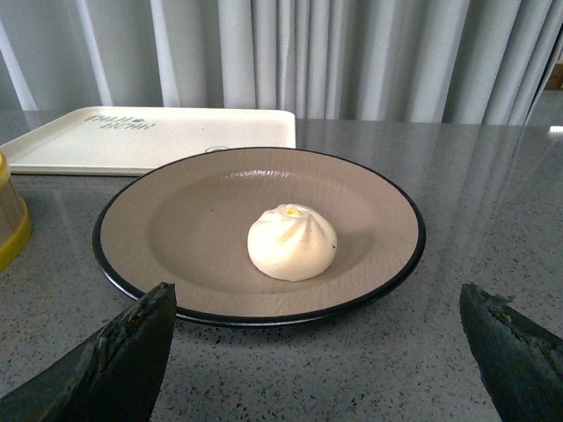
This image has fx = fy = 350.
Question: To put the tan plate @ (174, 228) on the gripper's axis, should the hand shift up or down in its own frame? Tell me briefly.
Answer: Move down.

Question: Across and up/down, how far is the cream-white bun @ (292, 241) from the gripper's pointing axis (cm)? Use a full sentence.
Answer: Move the gripper 0.2 centimetres to the left and 4.7 centimetres down.

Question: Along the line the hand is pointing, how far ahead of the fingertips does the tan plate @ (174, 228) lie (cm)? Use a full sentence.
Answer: Along the gripper's pointing direction, the tan plate @ (174, 228) lies ahead of the fingertips by 14.6 centimetres.

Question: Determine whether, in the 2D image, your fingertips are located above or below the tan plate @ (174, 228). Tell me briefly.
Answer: The fingertips appear below the tan plate @ (174, 228) in the 2D image.

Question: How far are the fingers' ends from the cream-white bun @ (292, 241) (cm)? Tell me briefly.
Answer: The cream-white bun @ (292, 241) lies roughly 10.7 centimetres from the fingertips.

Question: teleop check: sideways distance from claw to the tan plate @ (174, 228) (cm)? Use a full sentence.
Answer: I need to move sideways to line up with the tan plate @ (174, 228), and the move is 8.9 centimetres to the left.

